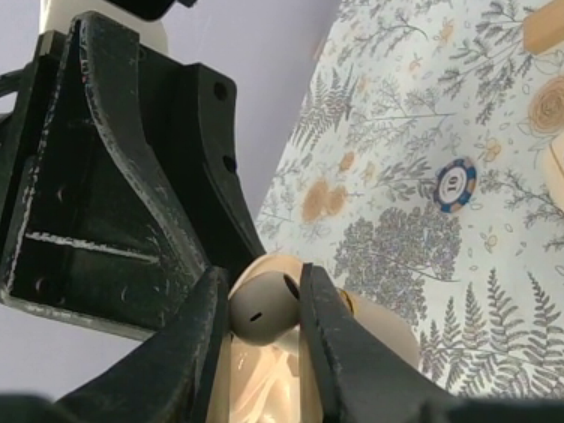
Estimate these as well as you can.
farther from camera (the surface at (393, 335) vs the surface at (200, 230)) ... surface at (200, 230)
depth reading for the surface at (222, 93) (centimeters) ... 25.5
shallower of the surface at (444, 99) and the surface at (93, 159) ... surface at (93, 159)
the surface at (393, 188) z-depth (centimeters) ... 53.2
